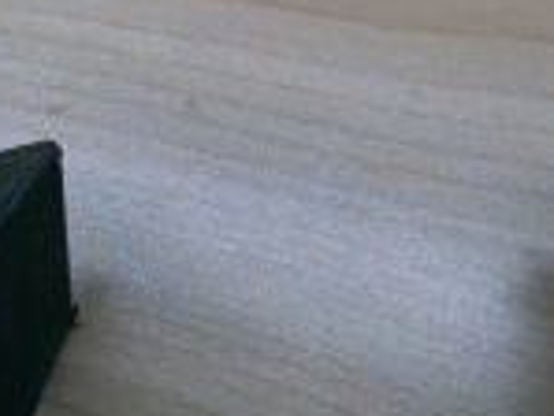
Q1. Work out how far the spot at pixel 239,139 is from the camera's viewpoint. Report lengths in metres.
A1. 0.116

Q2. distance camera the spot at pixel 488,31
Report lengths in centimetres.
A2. 12.6

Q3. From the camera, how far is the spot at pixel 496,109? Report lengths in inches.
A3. 4.7

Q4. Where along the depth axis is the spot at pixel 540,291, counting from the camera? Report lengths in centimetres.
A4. 10.7

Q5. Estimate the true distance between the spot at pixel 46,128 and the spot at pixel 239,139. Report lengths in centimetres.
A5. 2.8

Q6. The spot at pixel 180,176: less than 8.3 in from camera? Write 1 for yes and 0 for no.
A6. 1

